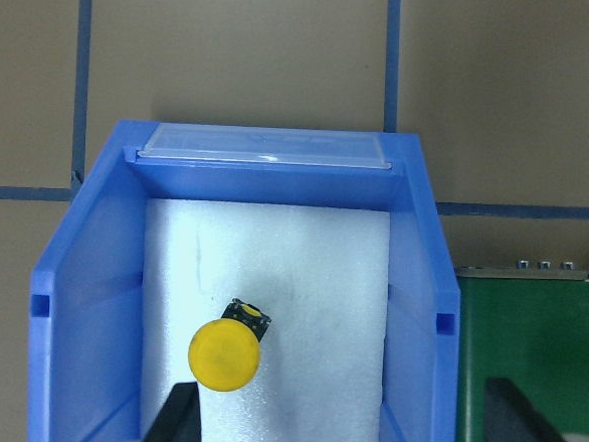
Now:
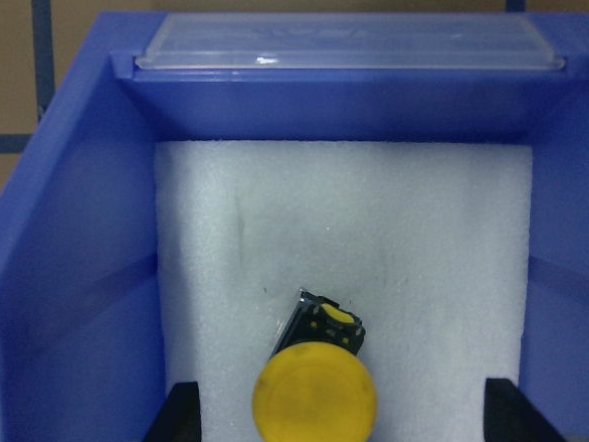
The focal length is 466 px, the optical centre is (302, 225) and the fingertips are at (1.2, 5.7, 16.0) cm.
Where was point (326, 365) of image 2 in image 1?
[230, 331]
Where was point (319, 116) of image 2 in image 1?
[249, 188]
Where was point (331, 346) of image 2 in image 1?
[235, 321]
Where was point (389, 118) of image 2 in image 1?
[293, 192]
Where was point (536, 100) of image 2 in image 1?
[379, 185]
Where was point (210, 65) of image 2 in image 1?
[182, 157]
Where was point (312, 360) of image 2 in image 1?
[222, 328]
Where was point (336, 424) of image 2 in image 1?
[234, 365]
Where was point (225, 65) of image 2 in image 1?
[191, 157]
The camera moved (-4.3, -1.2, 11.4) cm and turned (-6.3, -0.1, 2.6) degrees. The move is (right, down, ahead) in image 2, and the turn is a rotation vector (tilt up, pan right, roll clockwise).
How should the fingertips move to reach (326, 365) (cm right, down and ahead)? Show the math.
In image 1: (230, 331)
Lens distortion: small
Corrected for the turn = (230, 331) rotated by (6.3, 0.1, -2.6) degrees = (236, 281)
Parallax in x = 236 - 326 = -90 px
Pixels from centre = 236 - 302 = -66 px
Depth = (focal length * move right - pixels from centre * move ahead) / parallax = (466 * (-4.3) - (-66) * 11.4) / (-90) = (-2003.8 - (-752.4)) / (-90) = -1251.4 / (-90) = 13.9 cm
Right of the camera = (x - centre x) * depth / focal length = (326 - 302) * 13.9 / 466 = 0.7 cm
Down from the camera = (y - centre y) * depth / focal length = (365 - 225) * 13.9 / 466 = 4.2 cm
Offset = (right, down, depth) - fingertips = (0.7, 4.2, 13.9) - (1.2, 5.7, 16.0) = (-0.5, -1.5, -2.1) cm
Is that point where the fingertips would close? no
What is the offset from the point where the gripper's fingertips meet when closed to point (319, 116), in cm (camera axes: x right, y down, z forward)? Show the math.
In image 1: (249, 188)
Lens distortion: small
Corrected for the turn = (249, 188) rotated by (6.3, 0.1, -2.6) degrees = (246, 138)
Parallax in x = 246 - 319 = -73 px
Pixels from centre = 246 - 302 = -56 px
Depth = (focal length * move right - pixels from centre * move ahead) / parallax = (466 * (-4.3) - (-56) * 11.4) / (-73) = (-2003.8 - (-638.4)) / (-73) = -1365.4 / (-73) = 18.7 cm
Right of the camera = (x - centre x) * depth / focal length = (319 - 302) * 18.7 / 466 = 0.7 cm
Down from the camera = (y - centre y) * depth / focal length = (116 - 225) * 18.7 / 466 = -4.4 cm
Offset = (right, down, depth) - fingertips = (0.7, -4.4, 18.7) - (1.2, 5.7, 16.0) = (-0.5, -10.1, 2.7) cm
Is that point where the fingertips would close? no
